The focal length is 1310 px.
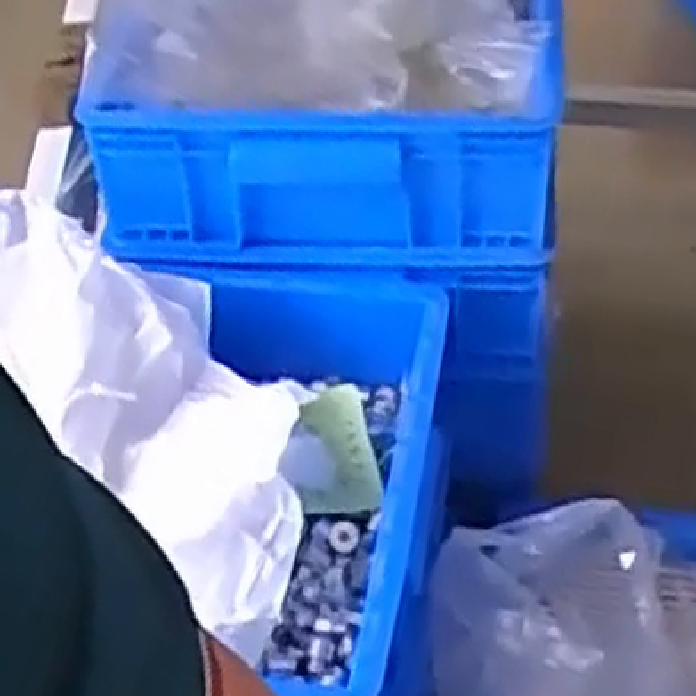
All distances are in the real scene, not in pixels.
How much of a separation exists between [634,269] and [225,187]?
0.62m

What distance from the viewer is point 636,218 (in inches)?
49.98

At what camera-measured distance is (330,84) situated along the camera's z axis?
83.9 centimetres

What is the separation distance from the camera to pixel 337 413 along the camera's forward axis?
778 mm

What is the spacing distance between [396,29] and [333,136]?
0.13 meters

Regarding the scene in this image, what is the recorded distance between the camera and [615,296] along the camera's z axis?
1318mm

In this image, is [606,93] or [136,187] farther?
[606,93]

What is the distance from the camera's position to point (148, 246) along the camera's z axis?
2.743 feet

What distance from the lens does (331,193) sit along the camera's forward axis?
798 millimetres

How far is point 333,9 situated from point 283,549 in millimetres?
397

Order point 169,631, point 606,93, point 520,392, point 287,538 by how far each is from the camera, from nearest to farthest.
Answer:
point 169,631 < point 287,538 < point 520,392 < point 606,93

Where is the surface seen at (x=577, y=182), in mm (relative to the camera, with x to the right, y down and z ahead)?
(224, -161, 1266)

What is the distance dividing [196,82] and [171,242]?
0.337 ft

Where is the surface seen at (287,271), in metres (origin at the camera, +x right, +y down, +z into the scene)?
(-0.038, -0.048, 0.825)

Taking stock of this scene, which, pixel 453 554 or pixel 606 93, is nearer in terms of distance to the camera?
pixel 453 554

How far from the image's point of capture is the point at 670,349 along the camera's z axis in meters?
1.33

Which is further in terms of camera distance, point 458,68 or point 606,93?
point 606,93

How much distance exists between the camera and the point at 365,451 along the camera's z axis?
0.78 meters

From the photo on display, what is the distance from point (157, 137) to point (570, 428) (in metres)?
0.75

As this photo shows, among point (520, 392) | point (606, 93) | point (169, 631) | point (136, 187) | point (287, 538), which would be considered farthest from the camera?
point (606, 93)

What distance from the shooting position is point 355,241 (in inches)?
32.17

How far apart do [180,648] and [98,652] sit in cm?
5.3

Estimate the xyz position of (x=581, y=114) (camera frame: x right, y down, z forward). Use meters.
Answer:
(0.221, -0.221, 1.223)
